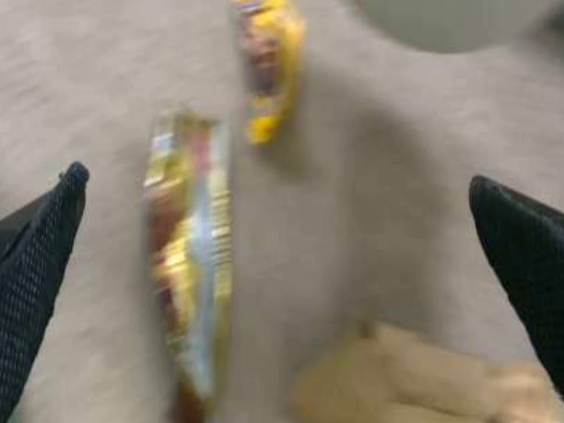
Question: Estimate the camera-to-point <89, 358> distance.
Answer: Roughly 32.7 cm.

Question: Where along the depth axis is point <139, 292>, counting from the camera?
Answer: Roughly 35.9 cm.

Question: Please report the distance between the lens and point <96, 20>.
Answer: Roughly 44.4 cm.

